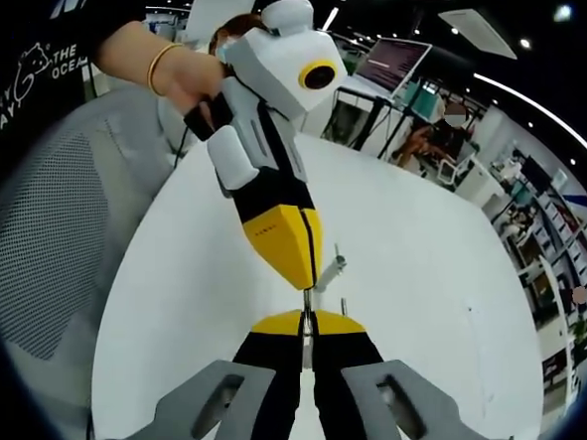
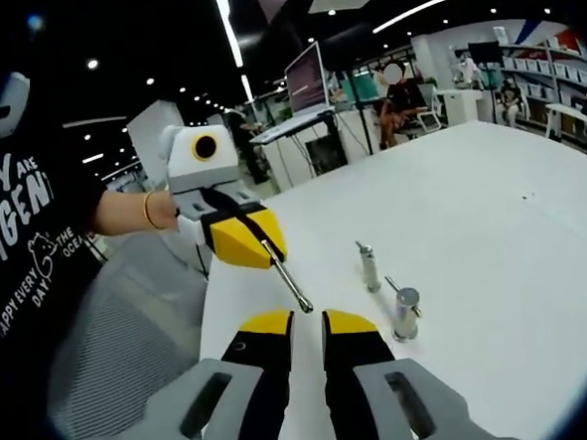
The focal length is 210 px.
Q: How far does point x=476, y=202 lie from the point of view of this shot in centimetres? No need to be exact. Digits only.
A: 26
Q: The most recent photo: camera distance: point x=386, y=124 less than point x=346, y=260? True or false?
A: False
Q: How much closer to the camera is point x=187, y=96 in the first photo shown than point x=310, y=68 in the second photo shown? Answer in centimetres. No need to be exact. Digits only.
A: 47
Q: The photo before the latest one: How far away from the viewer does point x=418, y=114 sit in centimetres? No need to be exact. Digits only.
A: 138
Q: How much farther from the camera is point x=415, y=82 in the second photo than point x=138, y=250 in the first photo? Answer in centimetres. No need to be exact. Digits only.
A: 145
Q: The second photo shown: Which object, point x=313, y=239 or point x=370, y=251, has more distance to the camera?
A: point x=313, y=239
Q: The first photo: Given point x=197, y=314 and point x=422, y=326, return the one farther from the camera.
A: point x=422, y=326
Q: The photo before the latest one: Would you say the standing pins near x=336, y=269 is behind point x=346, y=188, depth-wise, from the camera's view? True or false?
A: False
